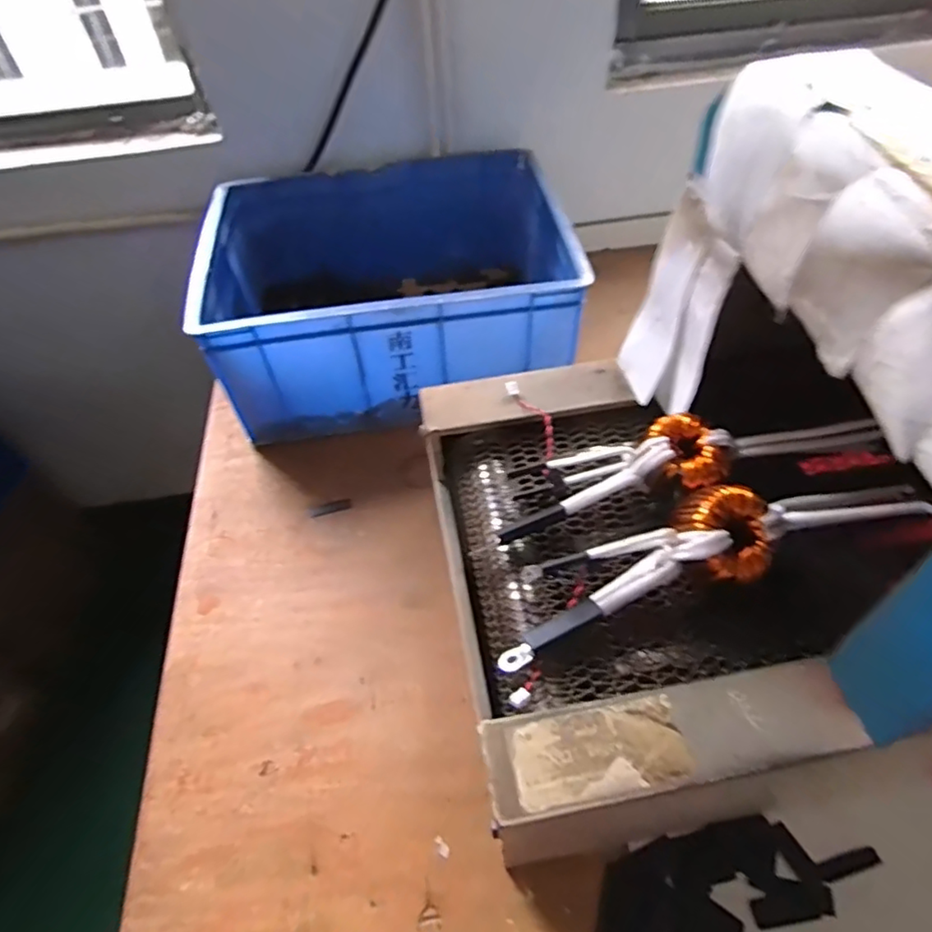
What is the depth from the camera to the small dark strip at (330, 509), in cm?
87.0
